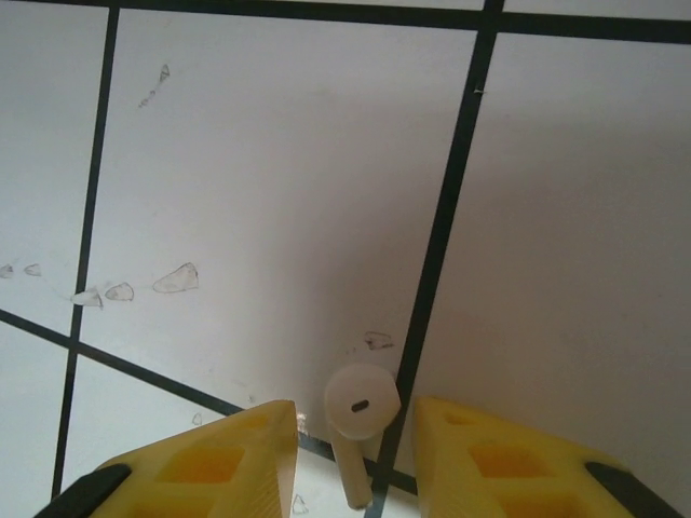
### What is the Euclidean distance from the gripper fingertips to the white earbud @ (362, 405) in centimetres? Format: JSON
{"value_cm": 0.4}

